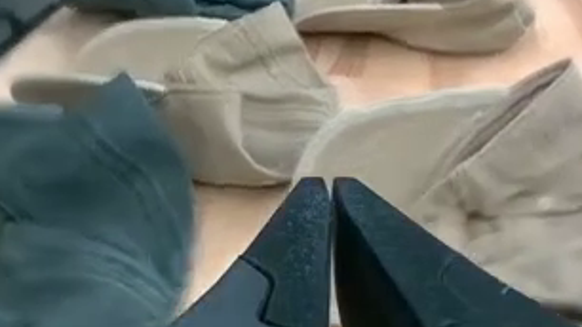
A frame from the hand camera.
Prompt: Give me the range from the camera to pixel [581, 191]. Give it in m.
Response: Measured from the camera, pixel [581, 191] is 0.355 meters away.

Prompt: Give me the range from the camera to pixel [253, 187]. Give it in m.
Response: Measured from the camera, pixel [253, 187] is 0.389 meters away.

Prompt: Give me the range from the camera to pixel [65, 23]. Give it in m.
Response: Measured from the camera, pixel [65, 23] is 0.595 meters away.

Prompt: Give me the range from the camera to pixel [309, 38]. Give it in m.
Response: Measured from the camera, pixel [309, 38] is 0.568 meters away.

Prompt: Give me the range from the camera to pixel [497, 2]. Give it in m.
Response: Measured from the camera, pixel [497, 2] is 0.496 meters away.

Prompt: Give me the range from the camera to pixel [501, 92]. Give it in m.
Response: Measured from the camera, pixel [501, 92] is 0.365 meters away.

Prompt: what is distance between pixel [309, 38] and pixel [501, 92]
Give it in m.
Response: Pixel [309, 38] and pixel [501, 92] are 0.242 meters apart.

